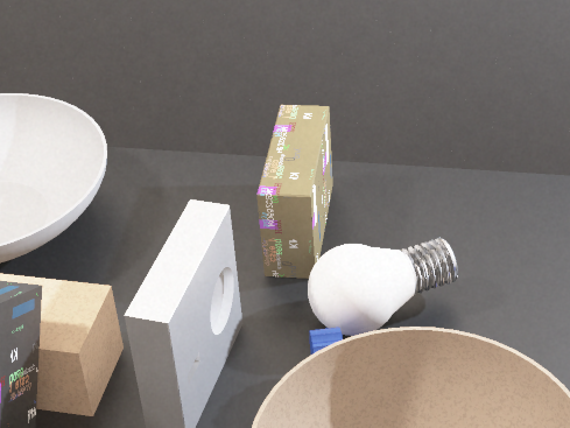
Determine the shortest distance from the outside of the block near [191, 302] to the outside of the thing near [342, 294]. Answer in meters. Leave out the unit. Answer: 0.04
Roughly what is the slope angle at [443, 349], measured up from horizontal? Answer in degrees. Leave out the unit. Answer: 82
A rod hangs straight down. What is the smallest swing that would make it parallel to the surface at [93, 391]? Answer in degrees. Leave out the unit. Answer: 0
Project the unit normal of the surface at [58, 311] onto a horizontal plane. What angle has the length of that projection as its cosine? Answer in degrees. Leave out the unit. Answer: 90
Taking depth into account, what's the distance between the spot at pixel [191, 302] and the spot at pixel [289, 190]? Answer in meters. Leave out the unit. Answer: 0.11
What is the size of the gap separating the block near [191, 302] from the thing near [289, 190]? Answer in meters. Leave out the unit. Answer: 0.04
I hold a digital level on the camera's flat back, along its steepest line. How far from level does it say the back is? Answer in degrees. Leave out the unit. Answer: 51
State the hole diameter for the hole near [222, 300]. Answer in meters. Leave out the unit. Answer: 0.03
